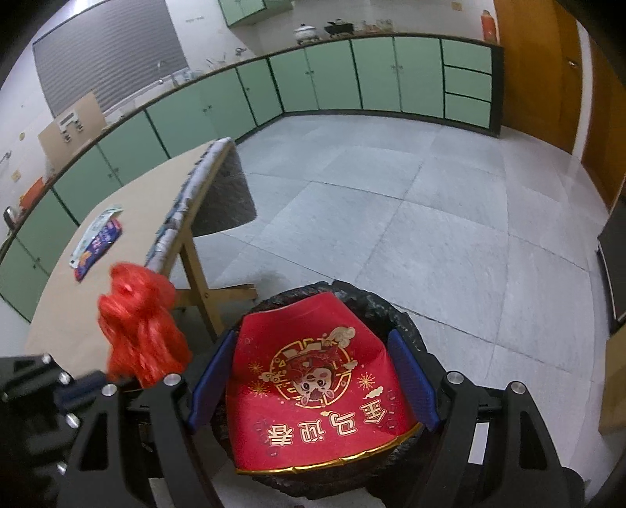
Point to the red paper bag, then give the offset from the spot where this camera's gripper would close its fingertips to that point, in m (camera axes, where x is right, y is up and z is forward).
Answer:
(313,375), offset (-0.001, -0.017, -0.020)

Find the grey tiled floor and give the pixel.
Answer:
[450, 219]

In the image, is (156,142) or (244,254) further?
(156,142)

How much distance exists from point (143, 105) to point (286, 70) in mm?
1426

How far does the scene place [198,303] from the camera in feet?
1.498

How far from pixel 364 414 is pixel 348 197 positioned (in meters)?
1.066

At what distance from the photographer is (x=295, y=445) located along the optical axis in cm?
8.7

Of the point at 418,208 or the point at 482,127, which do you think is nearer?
the point at 418,208

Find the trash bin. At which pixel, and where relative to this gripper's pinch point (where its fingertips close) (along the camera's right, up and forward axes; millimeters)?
(403,317), offset (140, -43, 222)

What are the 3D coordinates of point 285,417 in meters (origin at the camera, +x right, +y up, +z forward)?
(-0.013, -0.072, 0.097)

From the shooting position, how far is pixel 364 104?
1.765 metres

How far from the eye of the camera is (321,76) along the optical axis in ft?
5.625

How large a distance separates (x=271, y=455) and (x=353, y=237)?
2.849 ft

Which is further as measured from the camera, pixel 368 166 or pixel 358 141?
pixel 358 141

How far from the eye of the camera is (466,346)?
21.92 inches

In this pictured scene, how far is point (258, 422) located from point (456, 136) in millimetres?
1926

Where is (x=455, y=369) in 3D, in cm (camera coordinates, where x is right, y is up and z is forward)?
(38.5, -28.1, 52.5)

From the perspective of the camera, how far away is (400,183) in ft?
3.513

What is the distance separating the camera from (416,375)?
0.081 metres

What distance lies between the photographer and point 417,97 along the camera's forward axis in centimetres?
144.3
